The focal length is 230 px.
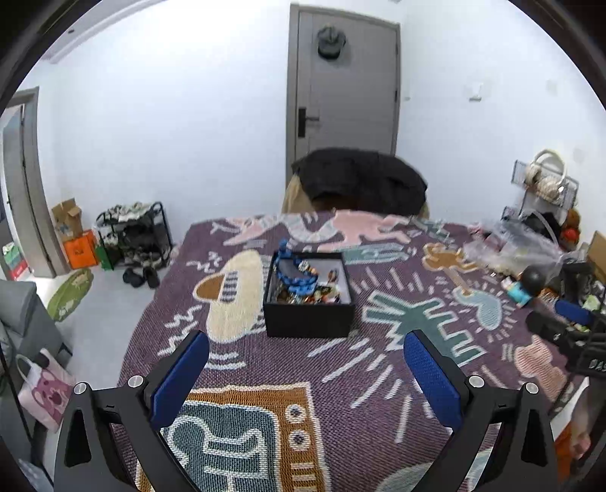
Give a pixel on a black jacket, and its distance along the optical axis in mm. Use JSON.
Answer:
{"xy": [360, 182], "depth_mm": 755}

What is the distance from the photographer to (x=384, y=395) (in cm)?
21.4

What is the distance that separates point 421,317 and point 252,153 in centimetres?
163.5

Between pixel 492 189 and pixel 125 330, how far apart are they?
2.21 metres

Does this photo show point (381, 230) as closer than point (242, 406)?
No

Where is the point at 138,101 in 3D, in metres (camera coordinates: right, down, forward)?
(-1.280, -1.248, 1.112)

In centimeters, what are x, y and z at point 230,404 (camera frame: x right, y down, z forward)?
(-7.6, 14.4, 19.9)

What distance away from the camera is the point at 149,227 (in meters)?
1.52

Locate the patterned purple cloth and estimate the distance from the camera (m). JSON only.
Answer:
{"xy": [341, 371], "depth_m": 0.244}

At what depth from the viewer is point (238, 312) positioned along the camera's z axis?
31.9 centimetres

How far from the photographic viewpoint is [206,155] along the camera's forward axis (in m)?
1.50

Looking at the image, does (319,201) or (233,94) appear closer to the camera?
(319,201)

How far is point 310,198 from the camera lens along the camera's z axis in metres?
0.72

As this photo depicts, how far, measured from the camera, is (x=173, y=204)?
1.64 metres

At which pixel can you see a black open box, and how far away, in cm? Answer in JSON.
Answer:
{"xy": [308, 320], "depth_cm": 26.6}

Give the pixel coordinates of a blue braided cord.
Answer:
(295, 274)

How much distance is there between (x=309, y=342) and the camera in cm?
28.1

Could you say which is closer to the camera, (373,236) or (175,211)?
(373,236)

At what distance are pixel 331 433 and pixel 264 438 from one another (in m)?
0.06

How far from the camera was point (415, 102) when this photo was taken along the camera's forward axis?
4.095 feet

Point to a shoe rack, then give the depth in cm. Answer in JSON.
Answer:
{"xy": [133, 235], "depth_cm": 149.1}

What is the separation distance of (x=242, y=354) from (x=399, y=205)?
0.68 meters
